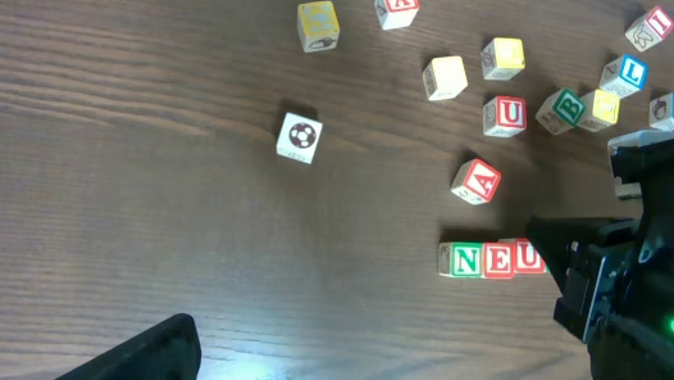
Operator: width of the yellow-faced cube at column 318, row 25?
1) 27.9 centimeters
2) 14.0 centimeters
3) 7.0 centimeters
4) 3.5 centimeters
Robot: 4
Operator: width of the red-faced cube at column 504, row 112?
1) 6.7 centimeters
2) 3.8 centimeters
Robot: 2
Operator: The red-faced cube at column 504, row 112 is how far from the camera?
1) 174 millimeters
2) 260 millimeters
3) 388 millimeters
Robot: 3
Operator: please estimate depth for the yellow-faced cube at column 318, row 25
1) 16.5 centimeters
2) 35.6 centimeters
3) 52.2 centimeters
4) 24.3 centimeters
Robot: 2
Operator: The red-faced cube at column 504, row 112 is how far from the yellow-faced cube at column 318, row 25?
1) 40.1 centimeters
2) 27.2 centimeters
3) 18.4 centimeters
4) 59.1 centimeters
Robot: 3
